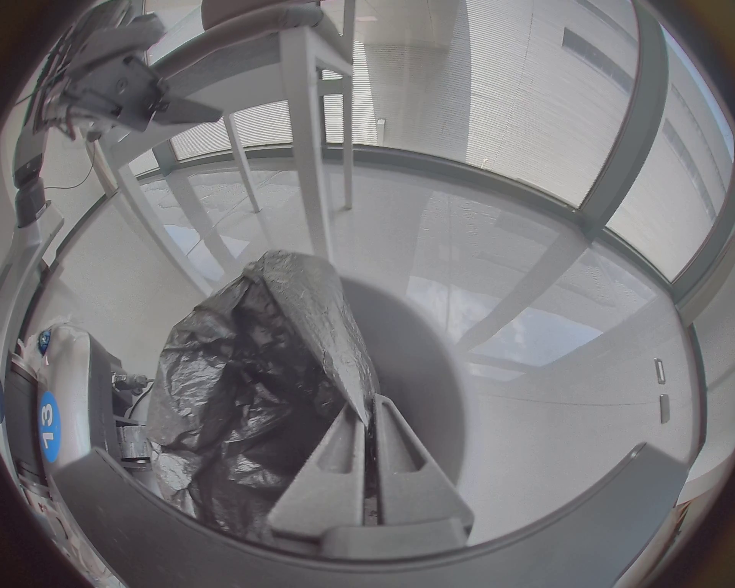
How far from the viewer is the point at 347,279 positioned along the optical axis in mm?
149

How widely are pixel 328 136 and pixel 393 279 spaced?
0.93 m

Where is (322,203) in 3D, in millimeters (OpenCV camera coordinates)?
(-58, -115, 234)

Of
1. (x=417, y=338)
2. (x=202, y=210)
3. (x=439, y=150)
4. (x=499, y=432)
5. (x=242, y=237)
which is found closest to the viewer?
(x=417, y=338)

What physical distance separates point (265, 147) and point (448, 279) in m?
1.21

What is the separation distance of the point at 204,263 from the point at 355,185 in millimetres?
594

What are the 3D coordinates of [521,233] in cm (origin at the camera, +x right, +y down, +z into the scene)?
(56.6, -22.4, 59.5)

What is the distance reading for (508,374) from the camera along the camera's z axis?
0.33 m

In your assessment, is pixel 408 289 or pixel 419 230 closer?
pixel 408 289

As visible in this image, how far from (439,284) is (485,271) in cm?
15.1

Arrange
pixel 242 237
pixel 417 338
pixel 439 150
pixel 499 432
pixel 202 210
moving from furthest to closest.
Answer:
pixel 439 150 > pixel 202 210 > pixel 242 237 > pixel 499 432 > pixel 417 338

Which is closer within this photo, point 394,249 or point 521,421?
point 521,421

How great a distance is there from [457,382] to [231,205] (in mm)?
898

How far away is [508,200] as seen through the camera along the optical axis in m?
0.73

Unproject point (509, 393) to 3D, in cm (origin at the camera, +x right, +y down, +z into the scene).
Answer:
(27.6, 19.3, 30.7)

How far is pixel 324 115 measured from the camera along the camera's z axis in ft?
2.51

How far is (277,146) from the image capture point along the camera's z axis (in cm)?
88.1

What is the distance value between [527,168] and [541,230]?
34.5 cm

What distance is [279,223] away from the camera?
22.51 inches

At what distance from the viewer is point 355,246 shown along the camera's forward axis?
518 mm

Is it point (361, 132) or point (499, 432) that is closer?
point (499, 432)

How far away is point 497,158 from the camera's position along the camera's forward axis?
702mm

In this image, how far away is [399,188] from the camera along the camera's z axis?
2.320 feet
